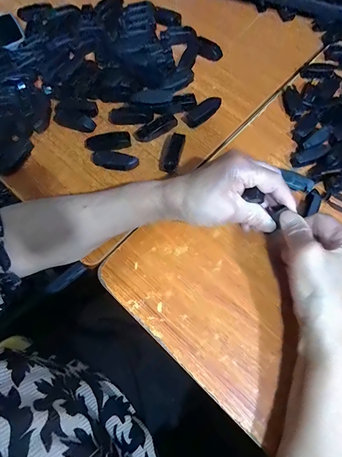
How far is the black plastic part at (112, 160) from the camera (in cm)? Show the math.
Edge pixels: (91, 157), (139, 164)
Physical size ~ 6.1 cm
Size in the image = sqrt((139 - 91)**2 + (164 - 157)**2) = 49 px
Focal length ~ 290 px
Depth = focal length * physical size / size in the image = 290 * 6.1 / 49 = 36.1 cm
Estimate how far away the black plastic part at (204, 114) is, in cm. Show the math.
Edge pixels: (185, 124), (221, 98)
Physical size ~ 5.9 cm
Size in the image = sqrt((221 - 185)**2 + (124 - 98)**2) = 44 px
Depth = focal length * physical size / size in the image = 290 * 5.9 / 44 = 38.9 cm
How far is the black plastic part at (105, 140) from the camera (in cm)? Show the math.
Edge pixels: (84, 144), (130, 139)
Physical size ~ 6.0 cm
Size in the image = sqrt((130 - 84)**2 + (144 - 139)**2) = 46 px
Depth = focal length * physical size / size in the image = 290 * 6.0 / 46 = 37.8 cm
